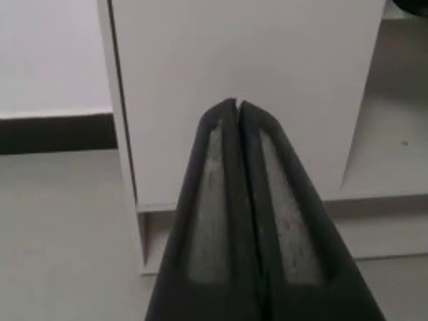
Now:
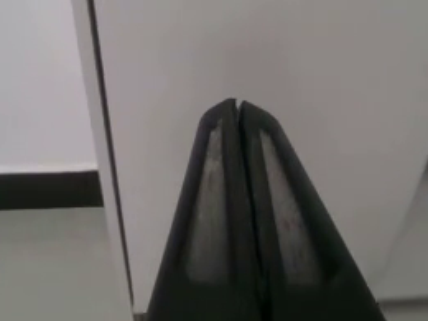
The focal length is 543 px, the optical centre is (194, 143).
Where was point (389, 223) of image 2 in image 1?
[347, 117]
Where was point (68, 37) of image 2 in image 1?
out of view
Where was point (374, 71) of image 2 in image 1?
out of view
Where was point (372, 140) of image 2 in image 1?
[327, 39]
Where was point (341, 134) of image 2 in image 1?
[301, 33]
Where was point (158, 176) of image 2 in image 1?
[159, 72]
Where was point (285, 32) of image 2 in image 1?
out of view
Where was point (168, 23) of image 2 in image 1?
out of view
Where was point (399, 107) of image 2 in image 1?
[345, 9]
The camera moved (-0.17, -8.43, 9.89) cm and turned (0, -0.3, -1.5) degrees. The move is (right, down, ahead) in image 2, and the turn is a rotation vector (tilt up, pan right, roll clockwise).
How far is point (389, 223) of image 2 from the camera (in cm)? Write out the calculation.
Same point in image 1: (347, 117)
Lens distortion: small
Corrected for the turn = (347, 117) rotated by (0, 0.3, 1.5) degrees = (351, 121)
Disparity in y = 121 - 223 = -102 px
Pixels from centre = 121 - 143 = -22 px
Depth = (focal length × move down - pixels from centre × move ahead) / disparity = (543 × (-8.43) - (-22) × 9.89) / (-102) = (-4577.49 - (-217.58)) / (-102) = -4359.91 / (-102) = 42.7 cm
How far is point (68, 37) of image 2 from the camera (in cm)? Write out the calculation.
Same point in image 1: out of view, so can't triangulate
Depth by eye ≈ 58.5 cm
